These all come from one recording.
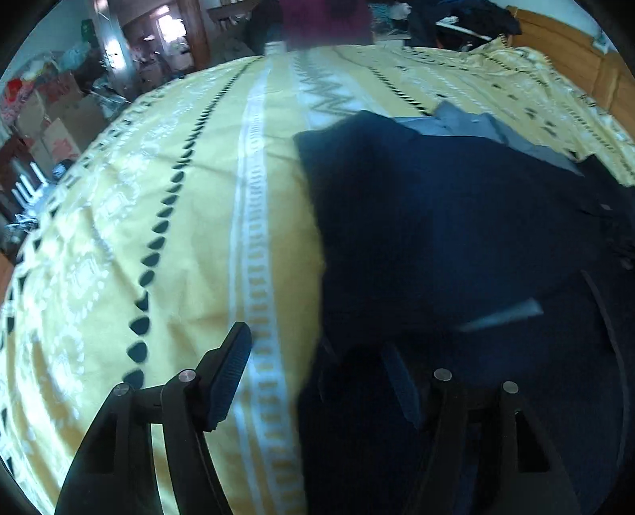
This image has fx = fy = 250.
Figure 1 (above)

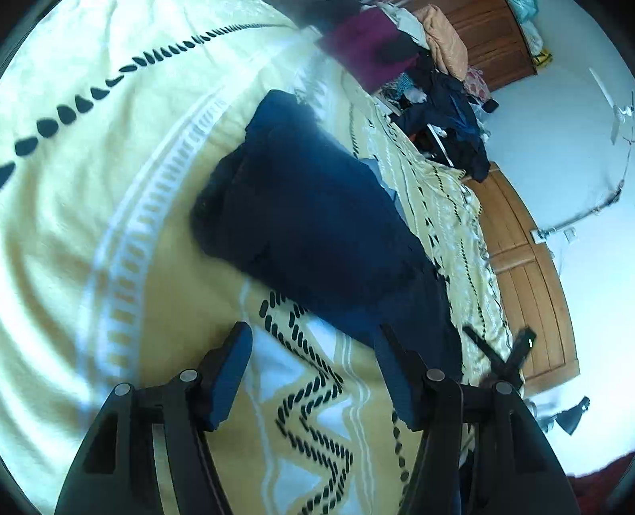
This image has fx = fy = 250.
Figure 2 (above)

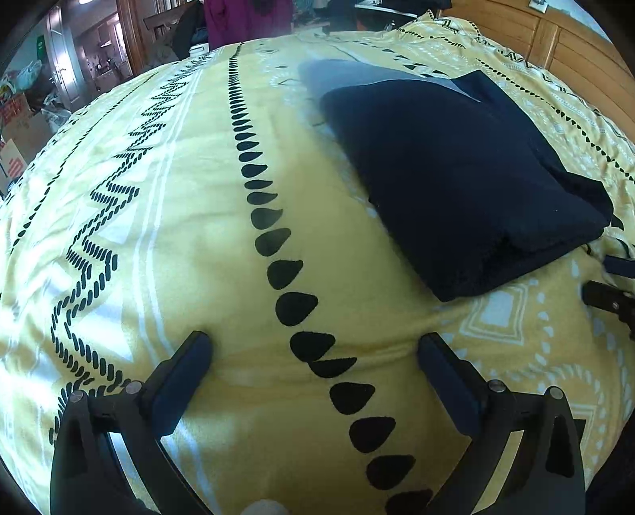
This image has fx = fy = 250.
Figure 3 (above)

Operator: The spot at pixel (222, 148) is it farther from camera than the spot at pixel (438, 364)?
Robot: Yes
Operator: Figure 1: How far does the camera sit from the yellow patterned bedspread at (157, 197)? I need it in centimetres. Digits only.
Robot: 21.4
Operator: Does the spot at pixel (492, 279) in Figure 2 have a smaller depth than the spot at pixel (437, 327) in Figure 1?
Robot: No
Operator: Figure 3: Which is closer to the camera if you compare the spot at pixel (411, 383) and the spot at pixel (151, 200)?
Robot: spot at pixel (411, 383)
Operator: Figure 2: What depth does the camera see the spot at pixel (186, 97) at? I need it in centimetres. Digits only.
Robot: 16.4
